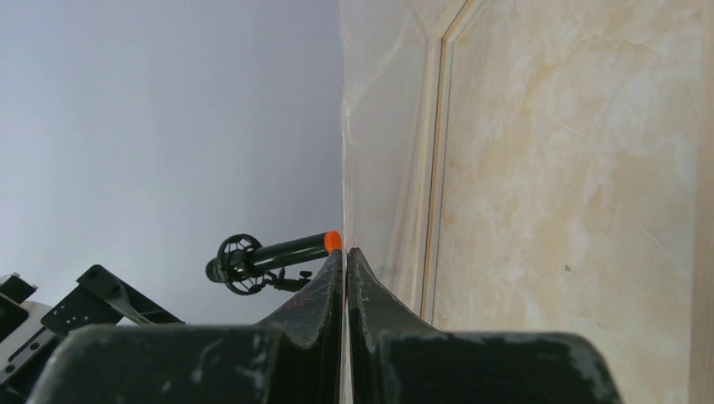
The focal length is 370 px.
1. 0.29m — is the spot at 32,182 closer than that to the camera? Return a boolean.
False
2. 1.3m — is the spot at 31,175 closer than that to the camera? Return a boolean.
True
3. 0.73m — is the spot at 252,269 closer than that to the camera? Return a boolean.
True
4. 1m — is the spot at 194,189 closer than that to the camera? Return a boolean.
True
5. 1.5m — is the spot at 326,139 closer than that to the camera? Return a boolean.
True
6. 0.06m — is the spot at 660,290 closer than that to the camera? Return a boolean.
False
